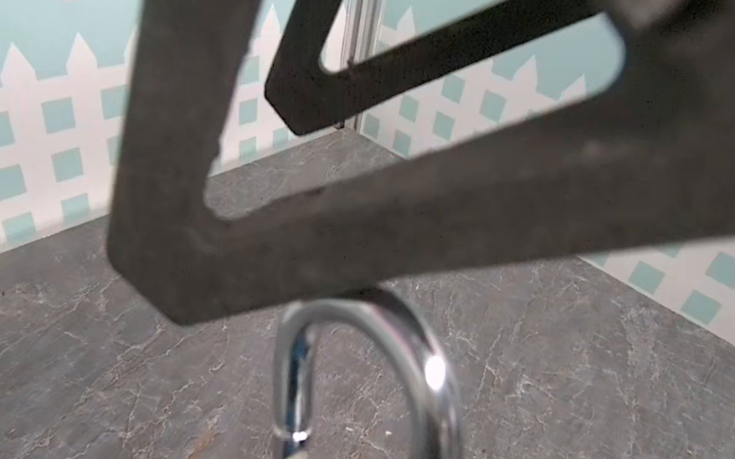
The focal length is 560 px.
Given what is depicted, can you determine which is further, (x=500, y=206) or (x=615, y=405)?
(x=615, y=405)

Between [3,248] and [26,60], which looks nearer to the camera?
[26,60]

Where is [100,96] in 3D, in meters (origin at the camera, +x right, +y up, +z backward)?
(-0.273, 0.125, -0.559)

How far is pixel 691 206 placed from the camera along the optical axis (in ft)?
0.15

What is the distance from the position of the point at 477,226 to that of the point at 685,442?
50.6 cm

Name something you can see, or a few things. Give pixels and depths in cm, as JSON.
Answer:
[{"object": "shackle", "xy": [434, 406], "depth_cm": 6.5}]

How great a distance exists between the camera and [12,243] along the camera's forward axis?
54.2 centimetres

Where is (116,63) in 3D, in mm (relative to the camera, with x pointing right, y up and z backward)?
(-255, 155, -560)

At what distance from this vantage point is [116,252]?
6.9 cm

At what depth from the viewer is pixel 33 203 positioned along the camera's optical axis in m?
0.55

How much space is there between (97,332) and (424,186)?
455 millimetres

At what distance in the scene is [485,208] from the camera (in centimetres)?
5.4

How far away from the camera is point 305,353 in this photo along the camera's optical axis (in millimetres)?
82

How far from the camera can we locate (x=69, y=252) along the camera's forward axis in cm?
50.9

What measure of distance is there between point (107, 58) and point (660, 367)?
0.60m

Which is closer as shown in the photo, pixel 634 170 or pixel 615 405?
pixel 634 170

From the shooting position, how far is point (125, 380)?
0.41 m

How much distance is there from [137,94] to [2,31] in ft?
1.71
